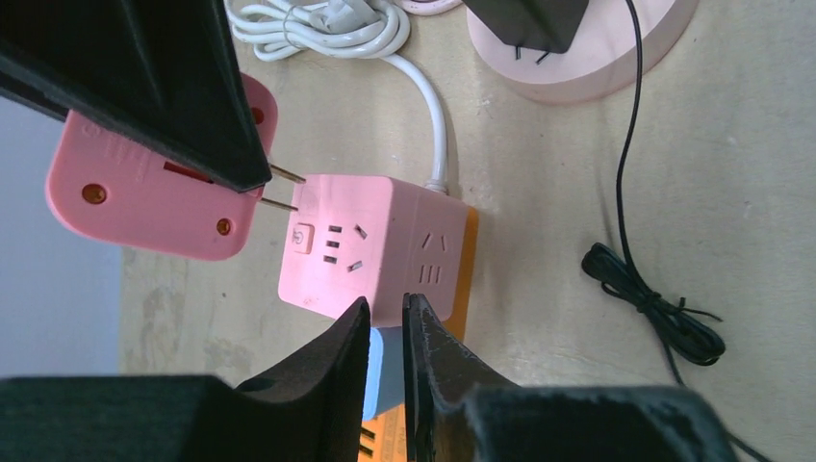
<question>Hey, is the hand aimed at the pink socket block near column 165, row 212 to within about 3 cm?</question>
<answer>No</answer>
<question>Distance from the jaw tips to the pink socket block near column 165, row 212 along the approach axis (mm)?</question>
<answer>7 mm</answer>
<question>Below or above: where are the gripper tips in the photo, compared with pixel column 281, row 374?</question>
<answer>Above</answer>
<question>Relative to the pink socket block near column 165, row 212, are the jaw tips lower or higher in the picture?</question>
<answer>Lower</answer>
